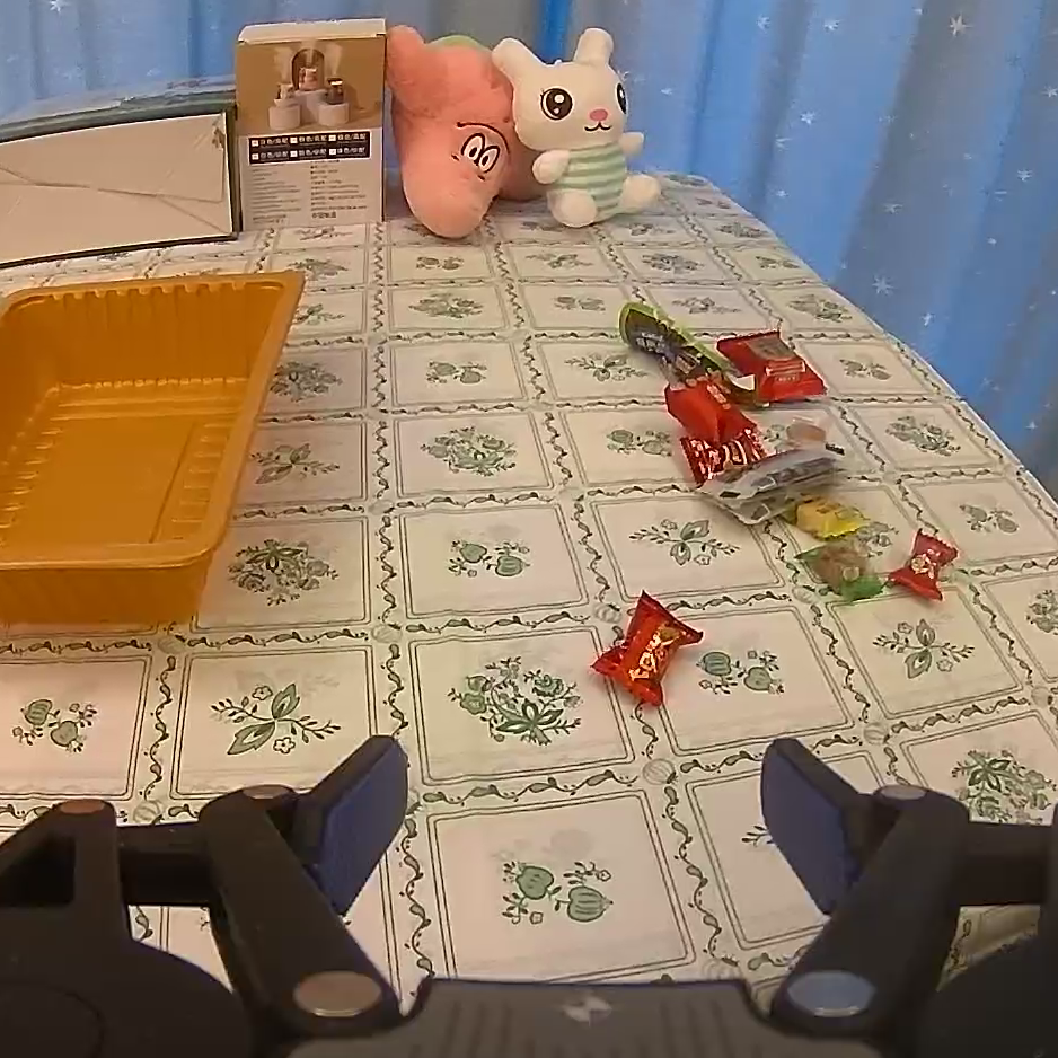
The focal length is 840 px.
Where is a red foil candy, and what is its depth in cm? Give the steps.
Location: (653, 636)
Endpoints: (624, 687), (673, 616)
Size in pixels = sqrt((673 - 624)^2 + (687 - 616)^2) = 86 px
Actual size ≈ 3.9 cm
Distance = focal length * actual size / size in pixels = 840 * 3.9 / 86 = 38.1 cm
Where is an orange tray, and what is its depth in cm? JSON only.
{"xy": [64, 474], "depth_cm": 42.4}
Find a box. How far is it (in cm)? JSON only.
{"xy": [309, 81], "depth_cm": 62.5}
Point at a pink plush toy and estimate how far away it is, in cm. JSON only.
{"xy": [459, 148], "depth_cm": 69.8}
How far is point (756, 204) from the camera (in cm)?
101.5
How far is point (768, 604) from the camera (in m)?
0.408
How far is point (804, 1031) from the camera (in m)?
0.056
